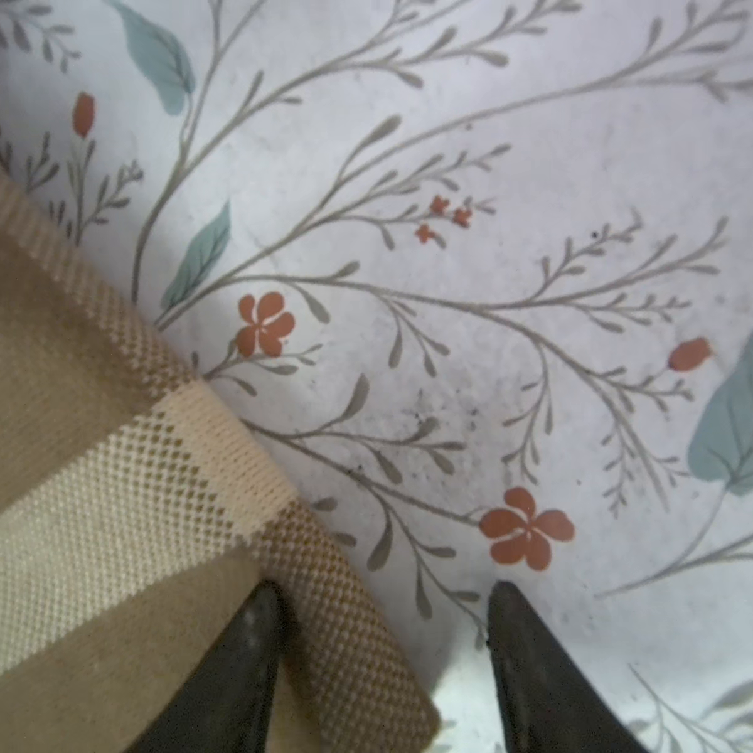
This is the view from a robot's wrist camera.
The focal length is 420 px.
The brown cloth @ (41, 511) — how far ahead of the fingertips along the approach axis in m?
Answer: 0.007 m
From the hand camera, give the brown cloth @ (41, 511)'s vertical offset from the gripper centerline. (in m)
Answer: Up: 0.020 m
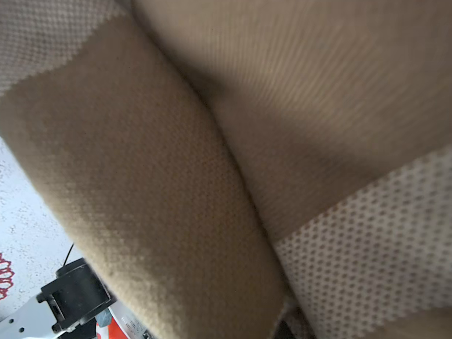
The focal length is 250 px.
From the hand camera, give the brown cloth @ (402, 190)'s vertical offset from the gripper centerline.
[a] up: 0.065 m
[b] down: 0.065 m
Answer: a
